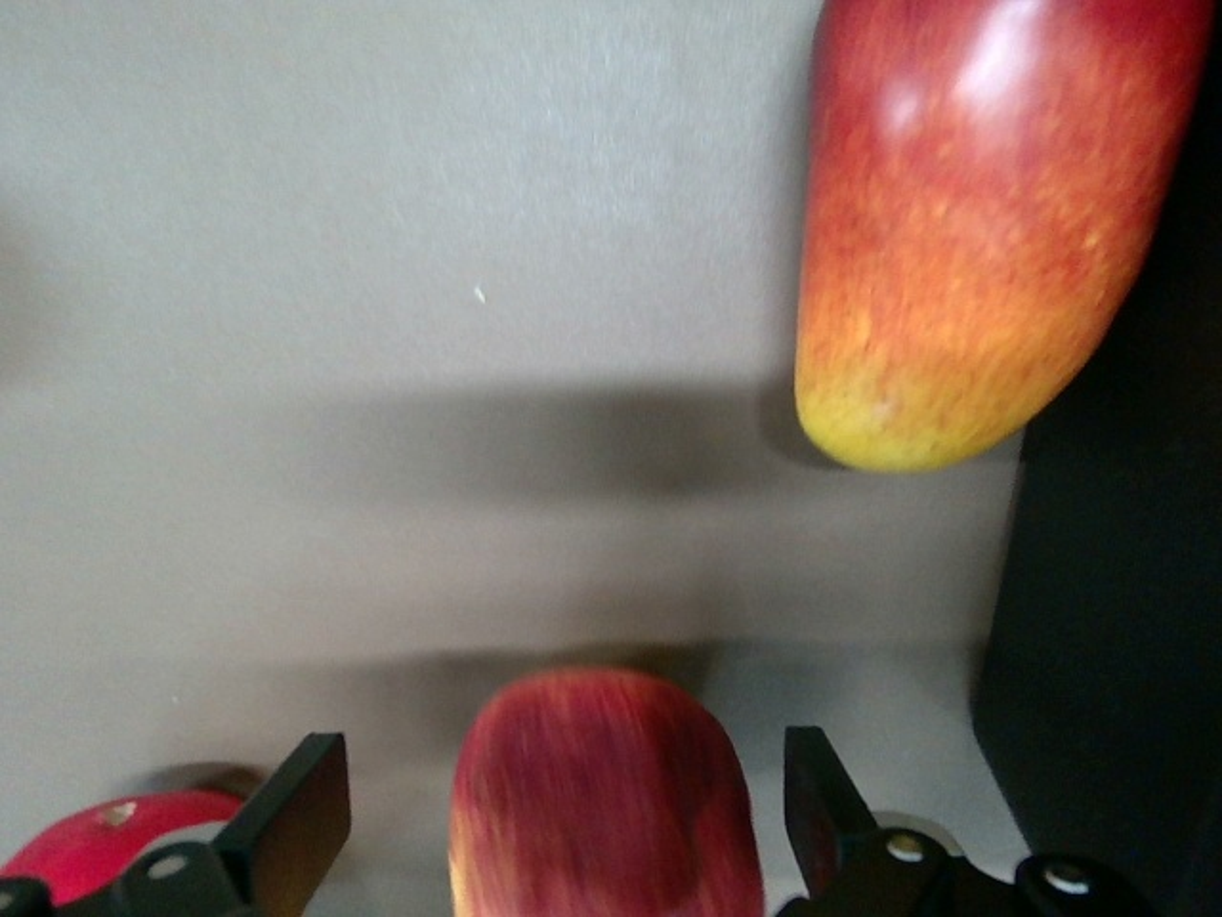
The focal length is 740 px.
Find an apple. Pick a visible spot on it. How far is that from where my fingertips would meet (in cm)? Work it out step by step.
Where the fingertips would meet: pixel (570, 746), depth ≈ 16.4 cm
Apple: pixel (602, 803), depth ≈ 13.7 cm
Forward = object depth - fingertip depth = 13.7 - 16.4 = -2.7 cm
Right of the fingertips ≈ 0.8 cm
Down from the fingertips ≈ 0.0 cm
Distance = √(forward² + right² + down²) = √((-2.7)² + 0.8² + 0.0²) = 2.8 cm
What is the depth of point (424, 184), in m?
0.172
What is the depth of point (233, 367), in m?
0.185
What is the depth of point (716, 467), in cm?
18.6
